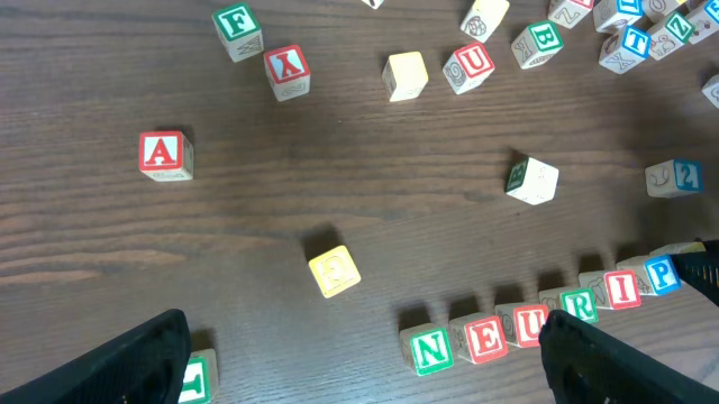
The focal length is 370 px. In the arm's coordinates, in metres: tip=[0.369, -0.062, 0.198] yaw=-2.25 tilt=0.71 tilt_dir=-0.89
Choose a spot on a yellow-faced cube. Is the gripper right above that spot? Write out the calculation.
Yellow-faced cube: pixel (335, 273)
Spot straight below the gripper: (314, 303)
Gap right in the picture ≈ 0.013 m
Gap up in the picture ≈ 0.023 m
Picture right, in the arm's axes = (cos(yaw), sin(yaw)) = (cos(-2.25), sin(-2.25)) = (-0.628, -0.778)
Picture up, in the arm's axes = (-sin(yaw), cos(yaw)) = (0.778, -0.628)
Move = gap right × picture right + gap up × picture up = 0.013 × (-0.628, -0.778) + 0.023 × (0.778, -0.628) = (0.010, -0.025) m
New position = tip + move = (0.369, -0.062) + (0.010, -0.025) = (0.379, -0.087) m
Distance to move = √(0.010² + (-0.025)²) = 0.027 m
Lined up (within 0.02 m)? 0.027 ≥ 0.02, so no
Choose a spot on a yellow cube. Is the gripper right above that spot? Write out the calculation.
Yellow cube: pixel (406, 77)
Spot straight below the gripper: (314, 303)
Gap right in the picture ≈ 0.069 m
Gap up in the picture ≈ 0.188 m
Picture right, in the arm's axes = (cos(yaw), sin(yaw)) = (cos(-2.25), sin(-2.25)) = (-0.628, -0.778)
Picture up, in the arm's axes = (-sin(yaw), cos(yaw)) = (0.778, -0.628)
Move = gap right × picture right + gap up × picture up = 0.069 × (-0.628, -0.778) + 0.188 × (0.778, -0.628) = (0.103, -0.172) m
New position = tip + move = (0.369, -0.062) + (0.103, -0.172) = (0.472, -0.234) m
Distance to move = √(0.103² + (-0.172)²) = 0.200 m
Lined up (within 0.02 m)? 0.200 ≥ 0.02, so no
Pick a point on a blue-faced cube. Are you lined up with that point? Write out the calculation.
Blue-faced cube: pixel (672, 175)
Spot straight below the gripper: (314, 303)
Gap right in the picture ≈ 0.330 m
Gap up in the picture ≈ 0.118 m
Picture right, in the arm's axes = (cos(yaw), sin(yaw)) = (cos(-2.25), sin(-2.25)) = (-0.628, -0.778)
Picture up, in the arm's axes = (-sin(yaw), cos(yaw)) = (0.778, -0.628)
Move = gap right × picture right + gap up × picture up = 0.330 × (-0.628, -0.778) + 0.118 × (0.778, -0.628) = (-0.115, -0.331) m
New position = tip + move = (0.369, -0.062) + (-0.115, -0.331) = (0.254, -0.393) m
Distance to move = √((-0.115)² + (-0.331)²) = 0.350 m
Lined up (within 0.02 m)? 0.350 ≥ 0.02, so no
